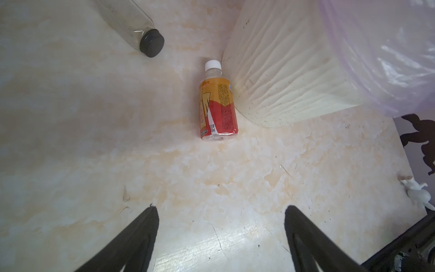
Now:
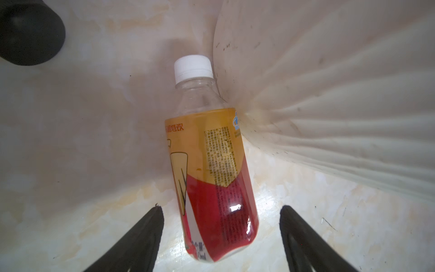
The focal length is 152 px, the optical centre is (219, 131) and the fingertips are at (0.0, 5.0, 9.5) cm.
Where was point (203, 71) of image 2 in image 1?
[217, 66]
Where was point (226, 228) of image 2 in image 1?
[224, 122]
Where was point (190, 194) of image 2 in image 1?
[210, 106]
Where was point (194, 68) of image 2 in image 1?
[213, 64]
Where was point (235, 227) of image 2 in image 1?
[228, 123]
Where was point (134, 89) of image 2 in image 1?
[184, 74]
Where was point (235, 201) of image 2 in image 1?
[228, 113]
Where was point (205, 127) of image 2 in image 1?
[218, 82]
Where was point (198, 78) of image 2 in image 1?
[214, 68]
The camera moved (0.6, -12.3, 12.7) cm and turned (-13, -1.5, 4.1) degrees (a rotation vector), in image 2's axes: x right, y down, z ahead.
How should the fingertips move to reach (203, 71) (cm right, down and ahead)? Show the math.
Match in image 1: (217, 66)
Lens distortion: small, but non-square pixels can throw off triangulation
Depth by eye ≈ 11.1 cm
Right of the camera ≈ -1.2 cm
Down from the camera ≈ -4.1 cm
From the fingertips = (right, down, depth) - fingertips = (-1.2, -4.1, 11.1) - (0.0, 5.0, 9.5) = (-1.2, -9.1, 1.6) cm
Between the fingers? no
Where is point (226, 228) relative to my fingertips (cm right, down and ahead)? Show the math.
Match in image 1: (224, 122)
Lens distortion: small
Without the rotation = (224, 122) rotated by (13, 1.5, -4.1) degrees = (226, 86)
Parallax in y = 86 - 228 = -142 px
Pixels from centre = 86 - 131 = -45 px
Depth = (focal length * move down - pixels from centre * move ahead) / parallax = (152 * (-12.3) - (-45) * 12.7) / (-142) = (-1869.6 - (-571.5)) / (-142) = -1298.1 / (-142) = 9.1 cm
Right of the camera ≈ 0.4 cm
Down from the camera ≈ 5.5 cm
From the fingertips = (right, down, depth) - fingertips = (0.4, 5.5, 9.1) - (0.0, 5.0, 9.5) = (0.4, 0.5, -0.4) cm
Between the fingers? yes
